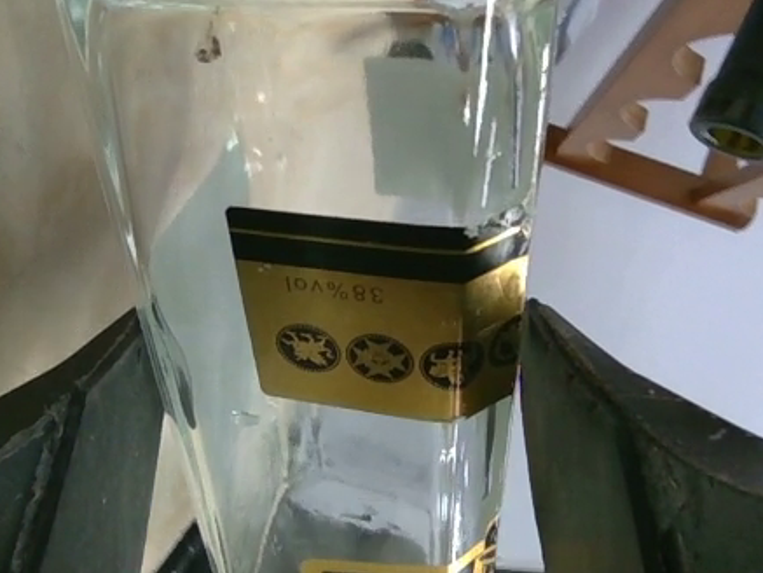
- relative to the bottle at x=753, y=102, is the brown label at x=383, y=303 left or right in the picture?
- Left.
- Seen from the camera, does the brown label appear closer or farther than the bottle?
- Closer.
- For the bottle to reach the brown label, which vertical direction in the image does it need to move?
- Down.
